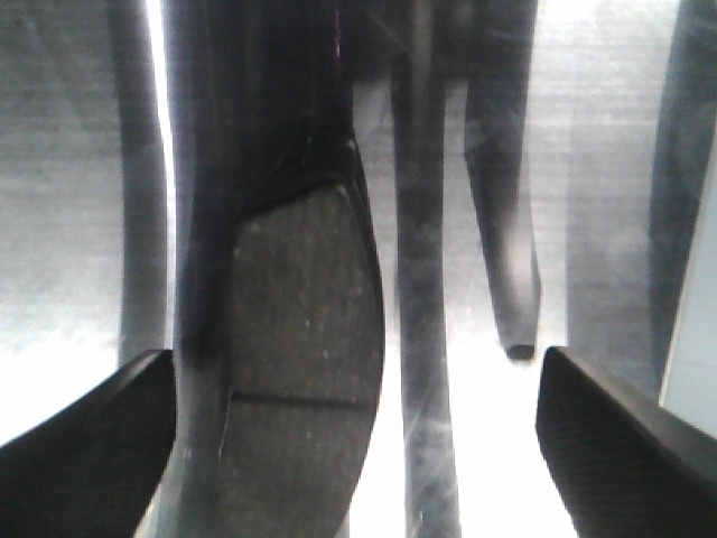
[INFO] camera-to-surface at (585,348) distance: 14.0 cm
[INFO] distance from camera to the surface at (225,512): 13.2 cm
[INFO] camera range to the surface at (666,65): 11.9 cm
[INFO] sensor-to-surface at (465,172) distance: 12.6 cm
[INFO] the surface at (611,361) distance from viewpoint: 14.2 cm
